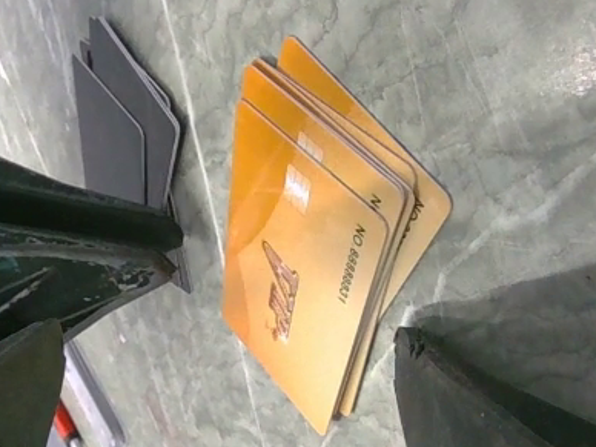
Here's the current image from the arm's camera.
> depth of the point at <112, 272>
212 mm
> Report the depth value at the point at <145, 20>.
200 mm
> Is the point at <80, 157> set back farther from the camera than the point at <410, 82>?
yes
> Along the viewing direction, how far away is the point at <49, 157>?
345 mm
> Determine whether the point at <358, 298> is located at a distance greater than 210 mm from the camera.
no
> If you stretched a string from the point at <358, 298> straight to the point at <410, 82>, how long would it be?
54 mm
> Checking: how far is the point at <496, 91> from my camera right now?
110 mm
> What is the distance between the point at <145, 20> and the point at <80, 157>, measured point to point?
119 mm
